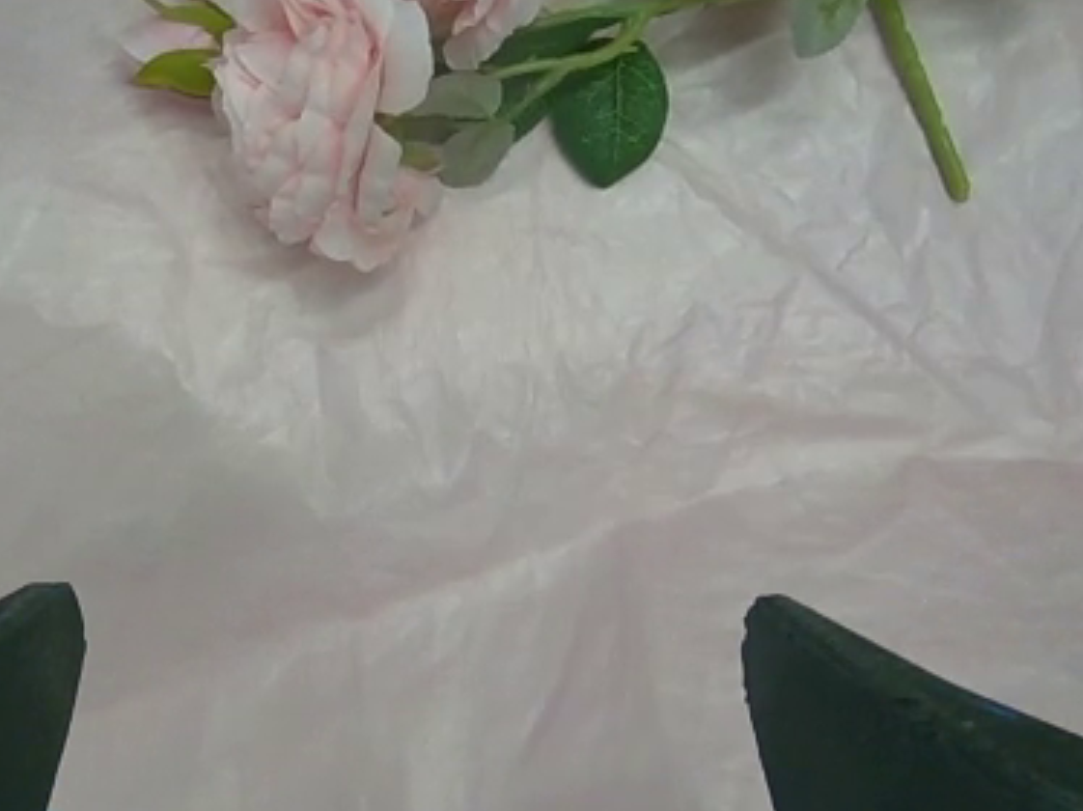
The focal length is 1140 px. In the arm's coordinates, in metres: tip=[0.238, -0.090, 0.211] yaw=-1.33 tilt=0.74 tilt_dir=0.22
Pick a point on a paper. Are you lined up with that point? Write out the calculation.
Paper: pixel (418, 540)
Where the gripper would land if it went straight down: (406, 449)
Error right in the picture ≈ 0.004 m
Error up in the picture ≈ -0.027 m
Picture right, in the arm's axes = (cos(yaw), sin(yaw)) = (cos(-1.33), sin(-1.33)) = (0.238, -0.971)
Picture up, in the arm's axes = (-sin(yaw), cos(yaw)) = (0.971, 0.238)
Move = error right × picture right + error up × picture up = 0.004 × (0.238, -0.971) + (-0.027) × (0.971, 0.238) = (-0.025, -0.010) m
Target = tip + move = (0.238, -0.090) + (-0.025, -0.010) = (0.213, -0.100) m
Length of the move = √((-0.025)² + (-0.010)²) = 0.027 m
Lined up (within 0.02 m)? 0.027 ≥ 0.02, so no
